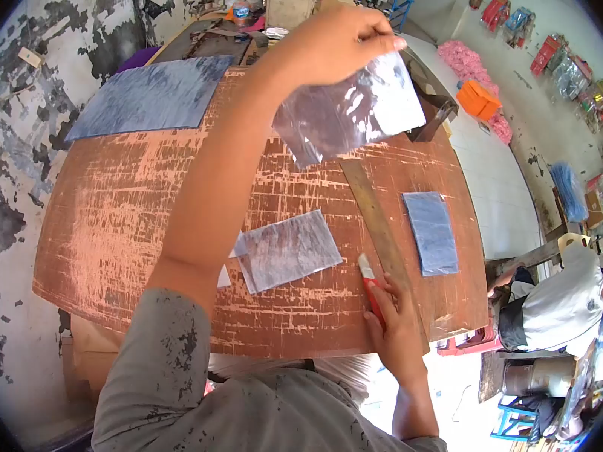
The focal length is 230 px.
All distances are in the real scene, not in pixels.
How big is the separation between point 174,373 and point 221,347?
196mm

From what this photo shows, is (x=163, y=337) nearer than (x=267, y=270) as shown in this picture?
Yes

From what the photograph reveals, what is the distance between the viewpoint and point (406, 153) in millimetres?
523

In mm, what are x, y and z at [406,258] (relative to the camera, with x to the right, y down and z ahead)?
(210, 65, 427)

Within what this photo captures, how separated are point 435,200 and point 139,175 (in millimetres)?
676

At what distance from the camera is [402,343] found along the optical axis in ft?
0.951

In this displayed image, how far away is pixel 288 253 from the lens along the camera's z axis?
404mm

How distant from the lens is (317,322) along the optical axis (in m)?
0.371

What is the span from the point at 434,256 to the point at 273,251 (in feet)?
1.061

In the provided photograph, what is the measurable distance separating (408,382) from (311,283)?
24.6cm

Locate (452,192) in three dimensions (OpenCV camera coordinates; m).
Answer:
(0.392, -0.086, 0.504)

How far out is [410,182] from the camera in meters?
0.495

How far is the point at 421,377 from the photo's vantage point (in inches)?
11.20

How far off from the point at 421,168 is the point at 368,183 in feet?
0.571

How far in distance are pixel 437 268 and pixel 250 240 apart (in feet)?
1.232

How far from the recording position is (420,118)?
22.4 cm

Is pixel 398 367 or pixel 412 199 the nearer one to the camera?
pixel 398 367

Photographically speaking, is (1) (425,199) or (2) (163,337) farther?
(1) (425,199)

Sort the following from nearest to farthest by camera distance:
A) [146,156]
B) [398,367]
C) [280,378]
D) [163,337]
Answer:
[163,337], [398,367], [280,378], [146,156]

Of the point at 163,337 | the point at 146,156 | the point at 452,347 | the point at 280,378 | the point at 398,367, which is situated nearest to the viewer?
the point at 163,337

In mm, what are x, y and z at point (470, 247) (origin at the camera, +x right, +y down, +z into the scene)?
(405, 54, 447)

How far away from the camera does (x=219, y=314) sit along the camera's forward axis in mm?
357

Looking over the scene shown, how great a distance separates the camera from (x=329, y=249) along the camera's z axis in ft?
1.355
